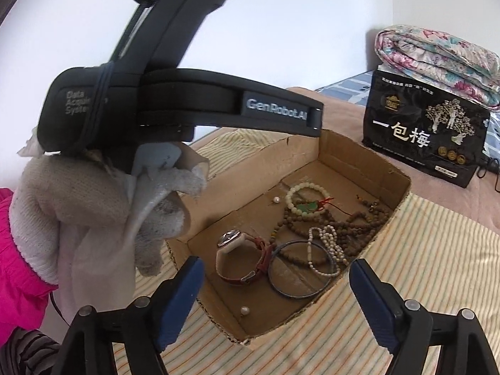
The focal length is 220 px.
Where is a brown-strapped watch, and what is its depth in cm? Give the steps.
Position in the image: (234, 238)
Endpoints: (216, 252), (268, 265)
Apparent span = sqrt((268 - 216)^2 + (265 - 252)^2) = 54 px
Actual span: about 5.7 cm
Depth = focal length * actual span / apparent span = 220 * 5.7 / 54 = 23.2 cm
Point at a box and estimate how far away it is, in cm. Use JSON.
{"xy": [435, 131], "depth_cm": 29.2}
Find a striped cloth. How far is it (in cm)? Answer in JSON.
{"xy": [326, 363], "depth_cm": 15.7}
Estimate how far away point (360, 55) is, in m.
0.83
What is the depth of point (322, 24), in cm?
55.7
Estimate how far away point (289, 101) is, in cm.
9.0
